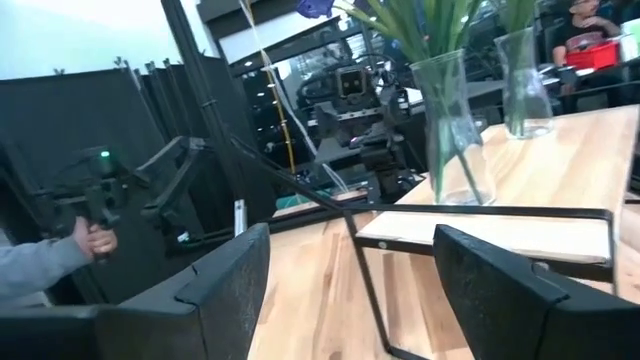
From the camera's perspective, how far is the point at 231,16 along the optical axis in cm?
331.3

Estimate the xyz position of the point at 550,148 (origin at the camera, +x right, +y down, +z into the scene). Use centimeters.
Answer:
(27.7, -3.9, 39.6)

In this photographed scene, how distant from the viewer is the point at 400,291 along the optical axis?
458 millimetres

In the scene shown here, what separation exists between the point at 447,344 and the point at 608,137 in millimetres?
301

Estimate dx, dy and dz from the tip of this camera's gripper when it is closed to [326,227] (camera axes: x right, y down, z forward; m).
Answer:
(-0.010, 0.094, 0.657)

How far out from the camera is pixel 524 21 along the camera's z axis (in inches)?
16.26

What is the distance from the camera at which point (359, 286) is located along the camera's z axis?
50.1cm

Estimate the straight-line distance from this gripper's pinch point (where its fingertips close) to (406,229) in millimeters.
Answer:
211

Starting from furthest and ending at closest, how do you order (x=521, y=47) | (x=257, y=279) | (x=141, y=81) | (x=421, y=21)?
(x=141, y=81)
(x=521, y=47)
(x=421, y=21)
(x=257, y=279)

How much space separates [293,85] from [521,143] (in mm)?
3245

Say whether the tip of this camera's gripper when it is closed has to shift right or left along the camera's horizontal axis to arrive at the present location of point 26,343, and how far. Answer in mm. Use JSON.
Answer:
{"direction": "left", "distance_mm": 44}

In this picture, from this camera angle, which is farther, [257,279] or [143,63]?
[143,63]

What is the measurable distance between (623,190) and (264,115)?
11.415 feet

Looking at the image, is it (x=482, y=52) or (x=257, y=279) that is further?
(x=482, y=52)

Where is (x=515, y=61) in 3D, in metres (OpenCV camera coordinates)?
(0.255, -0.159, 0.431)

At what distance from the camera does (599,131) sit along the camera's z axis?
395mm

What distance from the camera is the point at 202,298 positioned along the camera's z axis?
0.198ft

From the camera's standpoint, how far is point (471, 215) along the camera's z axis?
0.23m

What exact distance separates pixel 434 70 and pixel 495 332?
24.4 centimetres

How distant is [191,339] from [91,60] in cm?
289.2

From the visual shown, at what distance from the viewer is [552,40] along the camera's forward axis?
107.84 inches

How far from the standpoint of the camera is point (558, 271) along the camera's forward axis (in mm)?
203

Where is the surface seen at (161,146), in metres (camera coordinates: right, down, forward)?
(-1.302, -0.263, 2.540)

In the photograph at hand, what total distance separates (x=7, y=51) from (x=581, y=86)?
3.38 m

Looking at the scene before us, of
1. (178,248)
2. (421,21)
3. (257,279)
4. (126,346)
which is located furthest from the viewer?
(178,248)

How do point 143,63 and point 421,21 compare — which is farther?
point 143,63

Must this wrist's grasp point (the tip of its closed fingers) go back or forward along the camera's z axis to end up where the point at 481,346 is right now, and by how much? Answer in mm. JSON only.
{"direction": "back", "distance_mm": 29}
